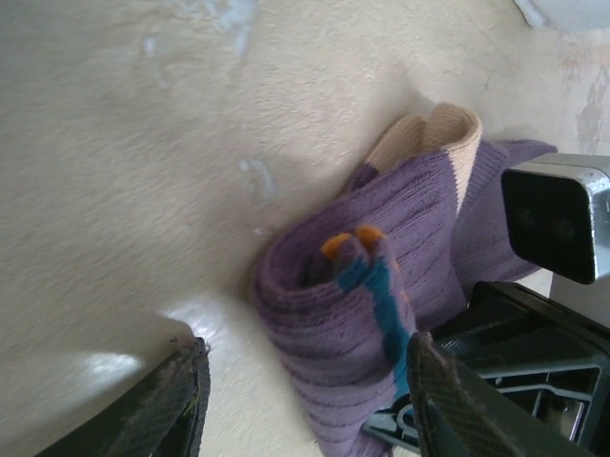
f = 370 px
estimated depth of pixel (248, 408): 11.4 cm
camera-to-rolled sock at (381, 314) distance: 9.6 cm
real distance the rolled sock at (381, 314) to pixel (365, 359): 1.3 cm
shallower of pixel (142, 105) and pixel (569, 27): pixel (142, 105)
